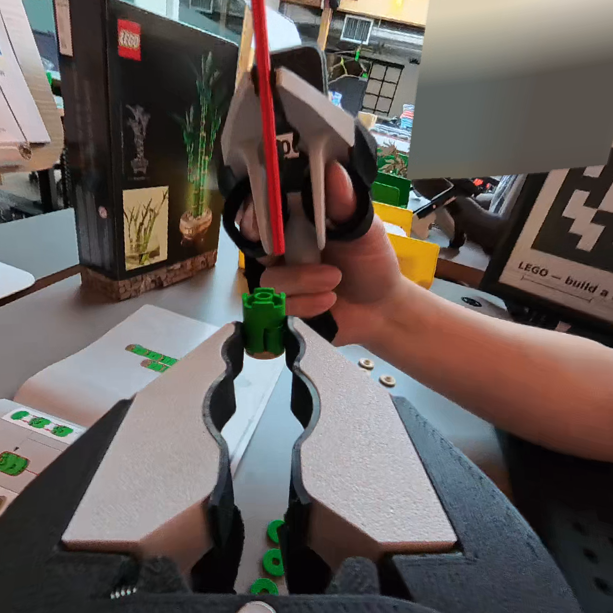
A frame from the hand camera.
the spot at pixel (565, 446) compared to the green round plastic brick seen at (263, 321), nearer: The green round plastic brick seen at (263, 321).
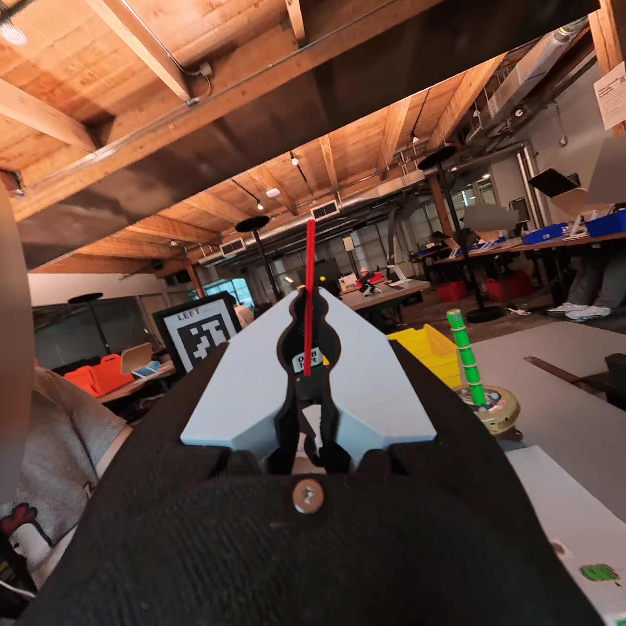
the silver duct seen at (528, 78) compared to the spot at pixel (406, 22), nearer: The spot at pixel (406, 22).
